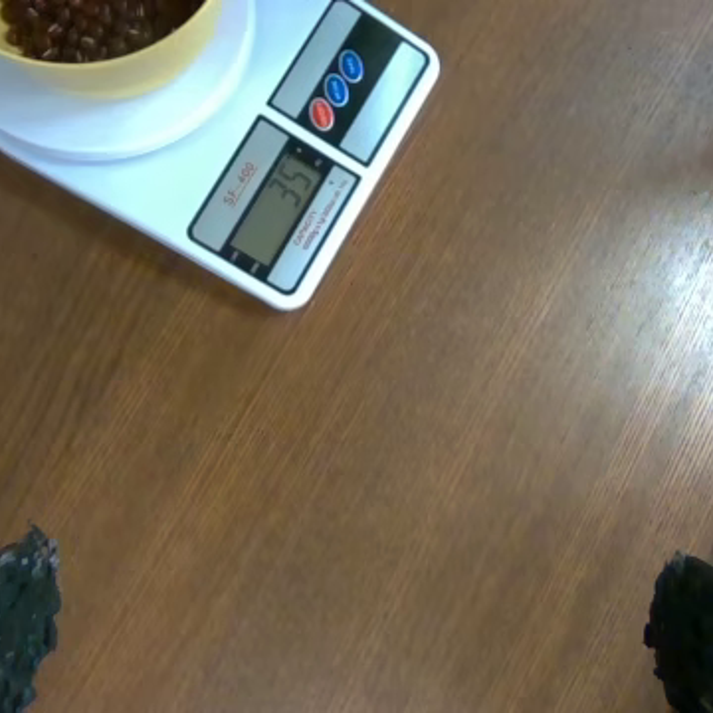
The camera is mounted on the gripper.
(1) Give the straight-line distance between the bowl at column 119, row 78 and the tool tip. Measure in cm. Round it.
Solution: 23 cm
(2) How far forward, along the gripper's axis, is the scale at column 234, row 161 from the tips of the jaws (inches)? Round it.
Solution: 9 in
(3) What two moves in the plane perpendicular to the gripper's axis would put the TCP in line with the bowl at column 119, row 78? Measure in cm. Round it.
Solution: left 10 cm, then up 6 cm
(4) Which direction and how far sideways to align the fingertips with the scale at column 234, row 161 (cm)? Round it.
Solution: left 6 cm
